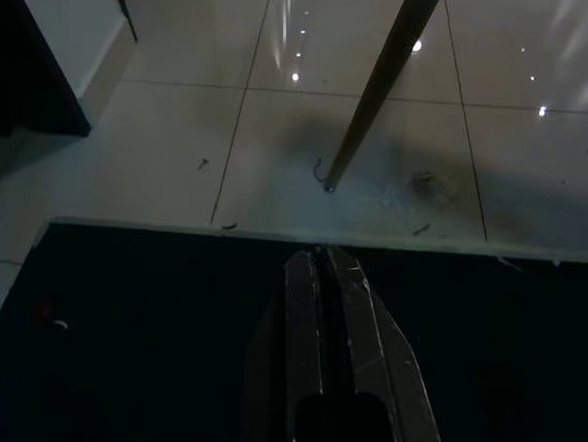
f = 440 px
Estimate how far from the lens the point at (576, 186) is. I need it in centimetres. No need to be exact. 106 centimetres.
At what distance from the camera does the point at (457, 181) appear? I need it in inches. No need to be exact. 42 inches.
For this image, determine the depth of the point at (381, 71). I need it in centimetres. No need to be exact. 76 centimetres.
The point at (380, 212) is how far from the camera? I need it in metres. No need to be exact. 1.01 metres.
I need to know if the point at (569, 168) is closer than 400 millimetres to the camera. No.
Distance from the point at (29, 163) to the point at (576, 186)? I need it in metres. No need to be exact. 1.35 metres.
